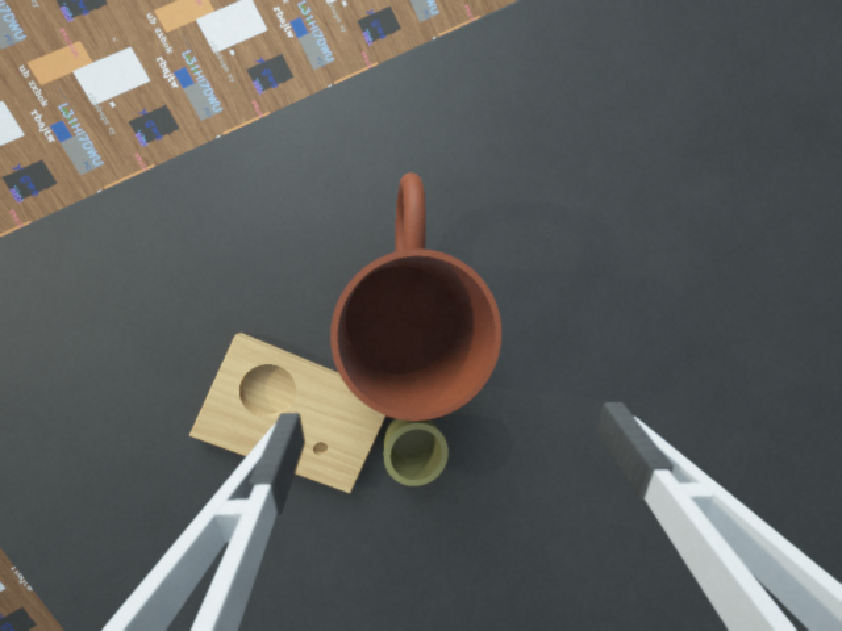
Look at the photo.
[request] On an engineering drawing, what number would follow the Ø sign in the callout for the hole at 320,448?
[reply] 0.3 inches
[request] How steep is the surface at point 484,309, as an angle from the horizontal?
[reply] 89°
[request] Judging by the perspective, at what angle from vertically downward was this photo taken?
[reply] 10°
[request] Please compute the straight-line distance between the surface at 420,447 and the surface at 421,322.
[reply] 3.2 inches
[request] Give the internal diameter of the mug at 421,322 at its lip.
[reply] 2.6 inches
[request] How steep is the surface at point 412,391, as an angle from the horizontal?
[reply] 90°
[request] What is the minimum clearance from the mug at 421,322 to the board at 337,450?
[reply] 0.4 inches
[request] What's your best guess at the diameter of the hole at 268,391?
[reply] 1.2 inches
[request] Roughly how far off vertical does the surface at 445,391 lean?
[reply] 0°
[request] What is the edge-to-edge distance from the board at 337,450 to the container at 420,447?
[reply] 0.2 inches
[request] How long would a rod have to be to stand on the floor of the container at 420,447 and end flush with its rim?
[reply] 0.9 inches
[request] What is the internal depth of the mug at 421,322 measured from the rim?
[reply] 2.9 inches
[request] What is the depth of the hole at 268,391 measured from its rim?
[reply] 0.3 inches
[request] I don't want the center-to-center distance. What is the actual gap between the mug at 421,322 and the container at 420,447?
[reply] 0.8 inches
